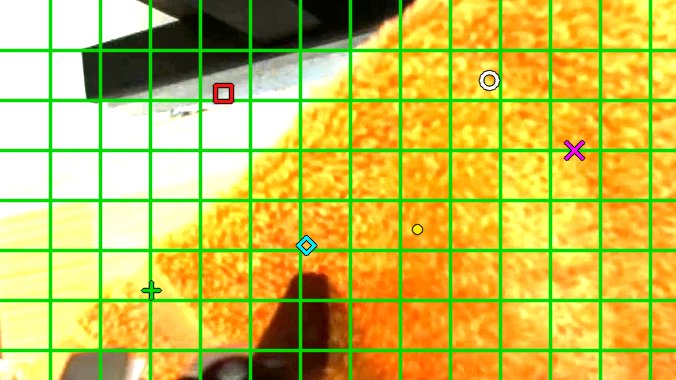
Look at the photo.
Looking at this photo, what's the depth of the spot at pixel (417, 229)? around 14.4 cm
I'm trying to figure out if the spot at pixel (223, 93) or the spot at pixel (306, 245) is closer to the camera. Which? the spot at pixel (306, 245)
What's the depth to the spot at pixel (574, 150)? around 13.5 cm
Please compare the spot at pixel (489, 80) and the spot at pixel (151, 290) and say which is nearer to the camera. the spot at pixel (489, 80)
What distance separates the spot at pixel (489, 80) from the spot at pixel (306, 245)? around 5.4 cm
